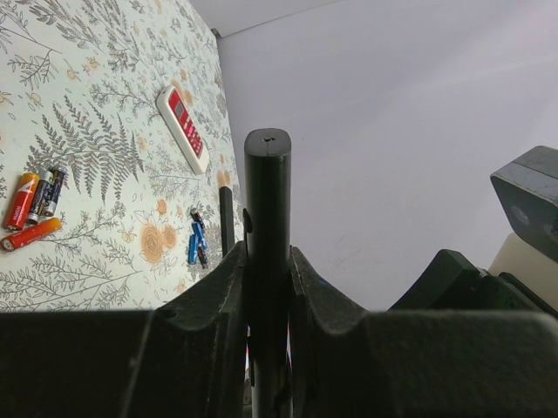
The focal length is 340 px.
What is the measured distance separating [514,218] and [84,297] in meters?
0.302

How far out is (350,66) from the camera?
77.3 centimetres

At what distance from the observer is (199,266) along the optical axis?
1.625 ft

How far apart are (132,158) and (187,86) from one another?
0.244m

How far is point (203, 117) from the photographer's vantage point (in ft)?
2.044

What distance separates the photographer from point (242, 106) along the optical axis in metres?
0.819

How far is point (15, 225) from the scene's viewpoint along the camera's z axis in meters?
0.225

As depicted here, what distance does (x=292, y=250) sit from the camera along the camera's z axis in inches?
5.32

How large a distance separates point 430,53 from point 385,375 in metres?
0.858

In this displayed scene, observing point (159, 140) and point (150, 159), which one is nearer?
point (150, 159)

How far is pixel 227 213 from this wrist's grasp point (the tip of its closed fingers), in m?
0.485

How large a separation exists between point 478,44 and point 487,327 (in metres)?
0.875

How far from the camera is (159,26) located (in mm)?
511

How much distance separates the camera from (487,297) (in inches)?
6.10

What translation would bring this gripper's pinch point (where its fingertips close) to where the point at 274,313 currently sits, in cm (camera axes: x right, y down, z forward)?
(0.2, 1.5, -3.9)

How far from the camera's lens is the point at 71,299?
0.268 m

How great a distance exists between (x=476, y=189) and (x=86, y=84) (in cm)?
70.9

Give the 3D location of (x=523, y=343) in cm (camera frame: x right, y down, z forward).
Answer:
(2.4, 1.3, 3.2)

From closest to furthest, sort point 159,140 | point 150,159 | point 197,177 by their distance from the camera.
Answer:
point 150,159 < point 159,140 < point 197,177

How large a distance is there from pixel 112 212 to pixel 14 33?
0.535 ft

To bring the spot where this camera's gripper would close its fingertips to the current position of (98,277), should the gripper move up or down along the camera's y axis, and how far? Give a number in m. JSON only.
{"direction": "down", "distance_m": 0.040}

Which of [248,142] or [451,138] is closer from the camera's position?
[248,142]

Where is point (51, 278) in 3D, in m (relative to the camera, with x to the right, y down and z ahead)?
(-0.165, 0.049, 0.253)

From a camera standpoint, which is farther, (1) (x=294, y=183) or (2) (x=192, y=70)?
(1) (x=294, y=183)

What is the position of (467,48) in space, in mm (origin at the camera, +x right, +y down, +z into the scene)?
(415, -348, 717)

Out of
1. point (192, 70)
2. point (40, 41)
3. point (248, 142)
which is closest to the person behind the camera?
point (248, 142)

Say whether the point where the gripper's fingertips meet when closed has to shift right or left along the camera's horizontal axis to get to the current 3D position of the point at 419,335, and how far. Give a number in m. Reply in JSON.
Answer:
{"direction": "right", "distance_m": 0.016}
